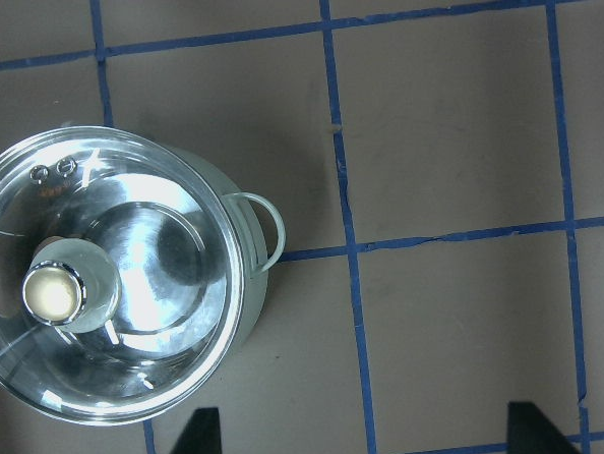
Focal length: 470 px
Query: Looking at this frame, how far are the fingertips from the lid at (105, 187), in millimetres? Answer in JSON.
Result: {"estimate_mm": 378}
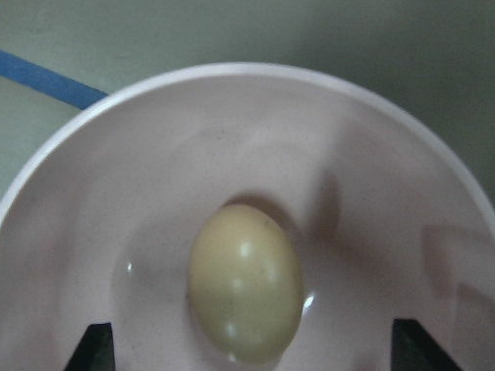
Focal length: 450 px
Query: Looking at this frame, how far are the fingertips from the egg at (245, 289), in millimetres? Answer in JSON.
Result: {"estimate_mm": 18}
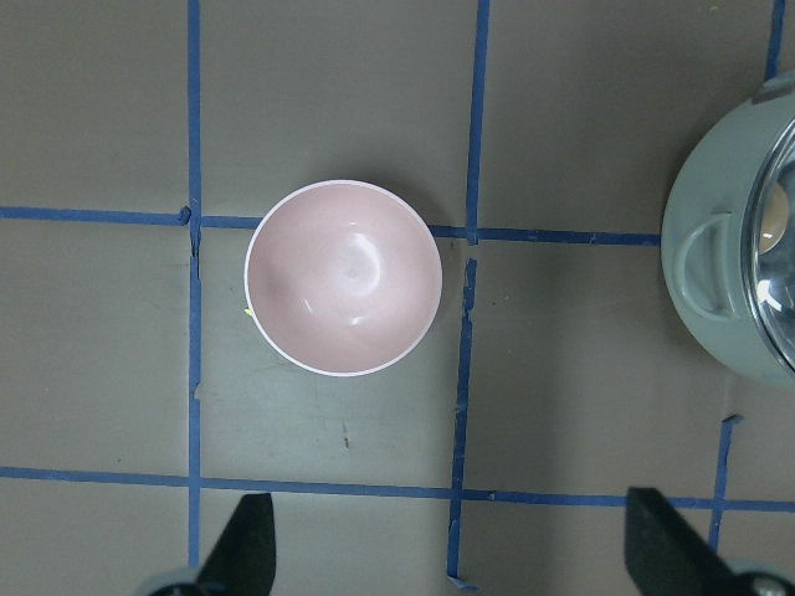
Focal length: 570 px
Query: Looking at this frame, how far are the fingertips from the tan egg at (772, 235), in millimetres? Answer in JSON.
Result: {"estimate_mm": 400}
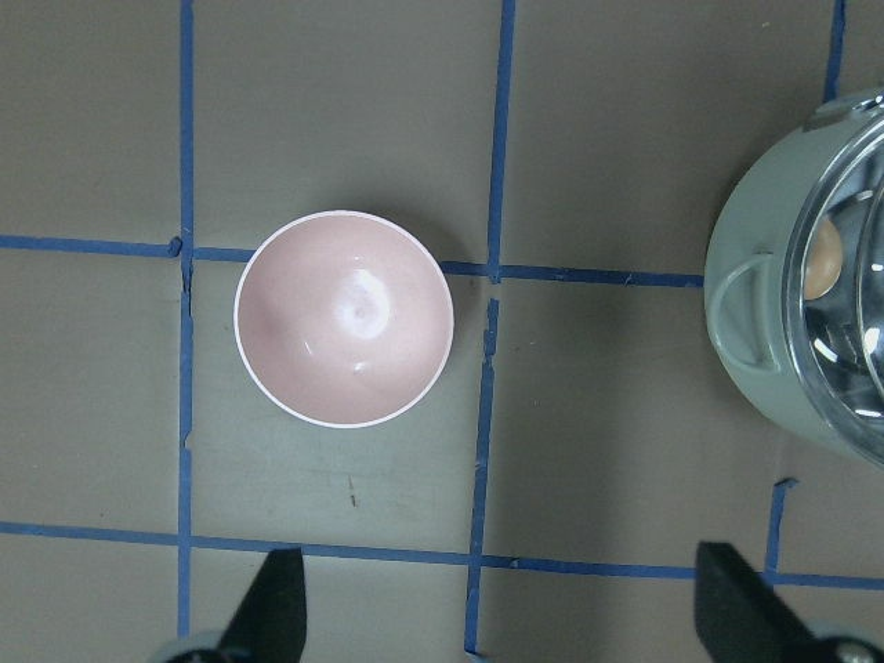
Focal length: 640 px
Query: Looking at this frame, how far are the fingertips from the tan egg at (826, 252), in millimetres? Answer in JSON.
Result: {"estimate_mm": 374}
